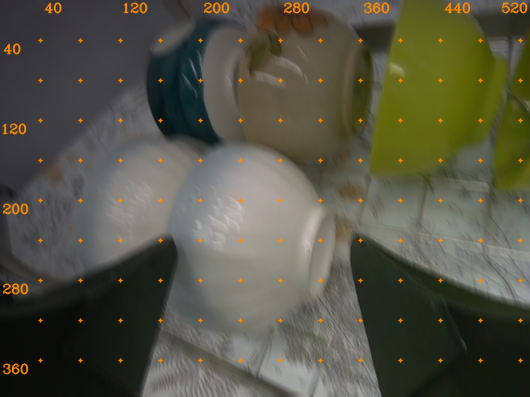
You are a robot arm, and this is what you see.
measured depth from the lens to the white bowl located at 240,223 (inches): 6.0
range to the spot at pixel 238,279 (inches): 6.0
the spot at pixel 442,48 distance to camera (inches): 6.3
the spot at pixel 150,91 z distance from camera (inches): 9.7
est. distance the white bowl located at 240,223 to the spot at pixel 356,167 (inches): 7.1
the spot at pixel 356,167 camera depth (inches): 11.8
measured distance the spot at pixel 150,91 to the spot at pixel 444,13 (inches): 7.8
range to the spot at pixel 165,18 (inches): 20.8
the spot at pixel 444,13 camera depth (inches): 6.6
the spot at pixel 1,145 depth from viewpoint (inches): 20.1
